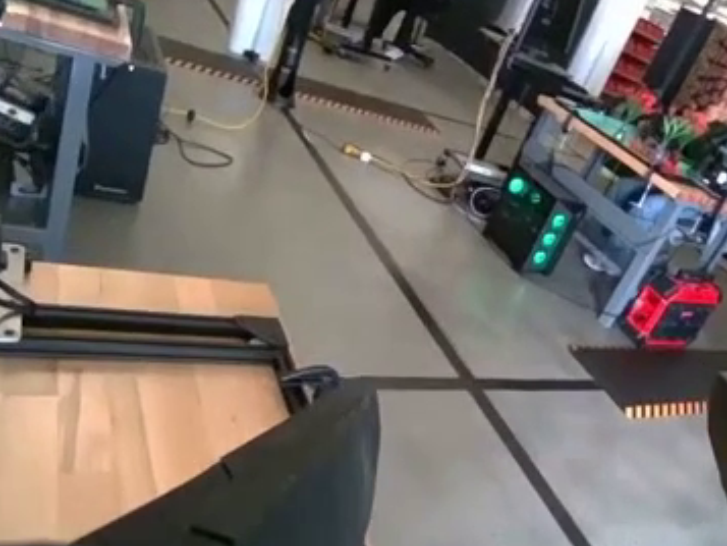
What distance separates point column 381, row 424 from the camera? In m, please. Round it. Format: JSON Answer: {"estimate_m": 2.17}
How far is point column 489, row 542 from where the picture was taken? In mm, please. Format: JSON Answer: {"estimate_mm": 1855}
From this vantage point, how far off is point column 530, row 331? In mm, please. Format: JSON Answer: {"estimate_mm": 3052}
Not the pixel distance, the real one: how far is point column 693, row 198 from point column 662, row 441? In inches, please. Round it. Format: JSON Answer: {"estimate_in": 49}
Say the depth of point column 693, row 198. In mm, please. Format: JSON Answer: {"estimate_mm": 3077}
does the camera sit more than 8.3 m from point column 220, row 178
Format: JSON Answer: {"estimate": false}
